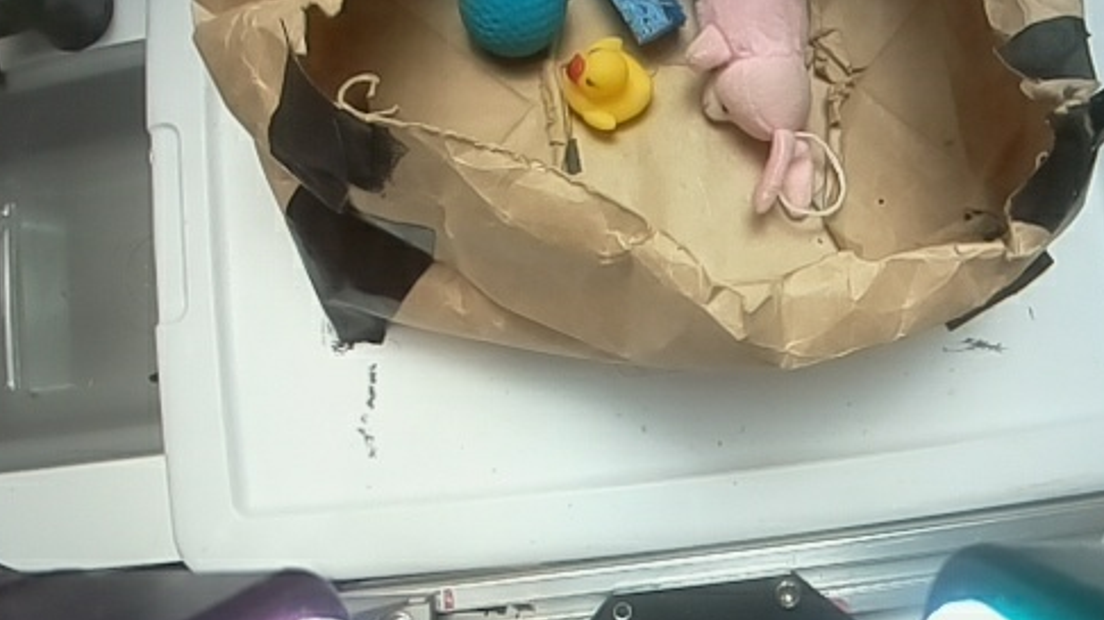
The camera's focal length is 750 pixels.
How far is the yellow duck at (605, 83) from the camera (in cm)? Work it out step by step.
Real size: about 3.0 cm
Edge pixels: (584, 52), (628, 118)
Size in pixels = sqrt((628 - 584)^2 + (118 - 52)^2) = 79 px
Distance from the camera = focal length * real size / size in pixels = 750 * 3.0 / 79 = 28.5 cm
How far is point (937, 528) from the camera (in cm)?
28.8
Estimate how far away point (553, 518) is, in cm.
29.2
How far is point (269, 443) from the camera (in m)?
0.30
